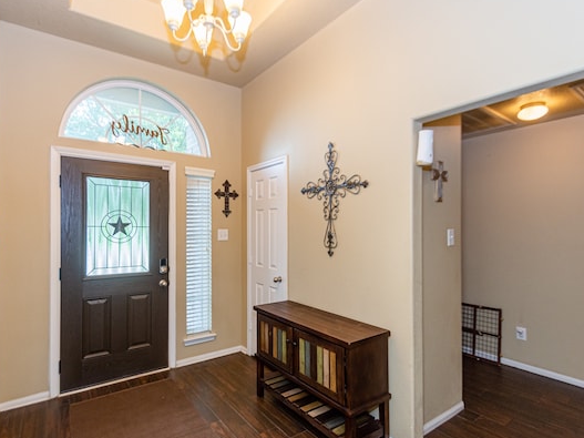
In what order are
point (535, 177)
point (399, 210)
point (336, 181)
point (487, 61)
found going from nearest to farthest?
point (487, 61)
point (399, 210)
point (336, 181)
point (535, 177)

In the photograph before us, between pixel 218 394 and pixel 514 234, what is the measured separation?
130 inches

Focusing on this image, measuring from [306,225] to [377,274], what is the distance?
0.84 meters

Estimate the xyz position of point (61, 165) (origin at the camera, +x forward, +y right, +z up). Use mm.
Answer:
(2722, -1983, 457)

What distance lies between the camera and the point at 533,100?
9.40ft

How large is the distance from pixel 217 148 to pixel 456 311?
2790 mm

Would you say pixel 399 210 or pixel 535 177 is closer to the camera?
pixel 399 210

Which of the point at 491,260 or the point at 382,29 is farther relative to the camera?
the point at 491,260

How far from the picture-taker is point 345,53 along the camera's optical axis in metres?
2.58

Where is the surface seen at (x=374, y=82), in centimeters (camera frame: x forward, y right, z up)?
(236, 57, 96)

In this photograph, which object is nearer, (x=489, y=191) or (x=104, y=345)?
(x=104, y=345)

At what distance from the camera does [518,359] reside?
347cm

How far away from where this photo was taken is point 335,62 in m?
2.66

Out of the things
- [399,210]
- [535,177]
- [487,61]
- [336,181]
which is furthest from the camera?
[535,177]

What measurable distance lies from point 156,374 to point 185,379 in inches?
13.0

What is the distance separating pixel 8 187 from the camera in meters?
2.50

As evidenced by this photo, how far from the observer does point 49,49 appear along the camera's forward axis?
2.70 metres

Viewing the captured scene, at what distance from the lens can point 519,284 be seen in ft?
11.5

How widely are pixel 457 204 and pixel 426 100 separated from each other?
98 cm

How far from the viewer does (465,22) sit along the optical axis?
188 centimetres

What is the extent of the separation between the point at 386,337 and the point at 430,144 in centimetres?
126

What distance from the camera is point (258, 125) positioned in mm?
3566

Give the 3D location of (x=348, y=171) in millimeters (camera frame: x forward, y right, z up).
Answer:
(2539, 425, 362)
